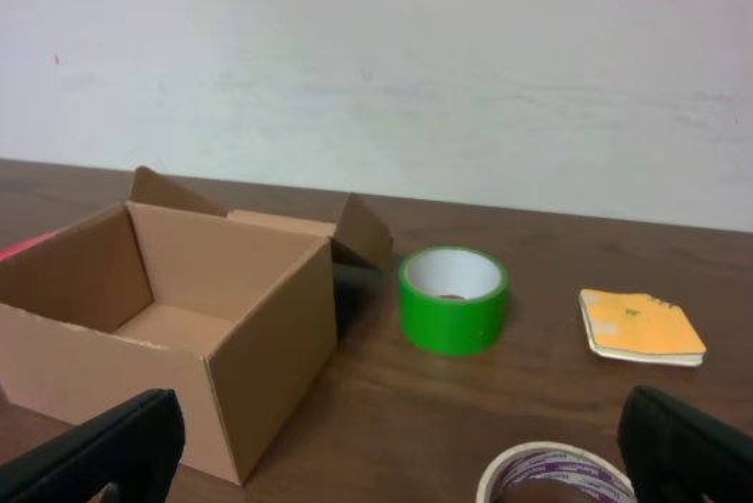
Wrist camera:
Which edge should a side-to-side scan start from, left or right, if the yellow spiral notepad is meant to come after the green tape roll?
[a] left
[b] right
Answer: [a]
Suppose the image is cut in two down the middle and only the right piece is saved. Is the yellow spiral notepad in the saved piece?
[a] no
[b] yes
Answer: [b]
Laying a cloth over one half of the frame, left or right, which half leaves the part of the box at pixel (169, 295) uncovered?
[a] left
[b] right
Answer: [b]
